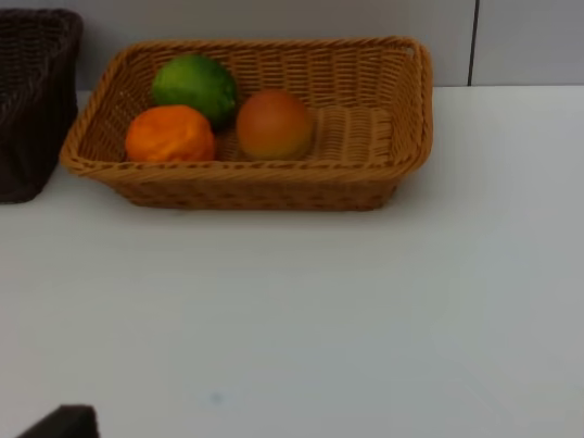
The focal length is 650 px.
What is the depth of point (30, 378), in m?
0.465
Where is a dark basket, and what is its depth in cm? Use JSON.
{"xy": [17, 109], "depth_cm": 52.3}
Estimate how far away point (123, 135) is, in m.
0.595
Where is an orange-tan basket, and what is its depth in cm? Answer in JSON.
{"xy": [246, 190], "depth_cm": 52.9}
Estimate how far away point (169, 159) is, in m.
0.528
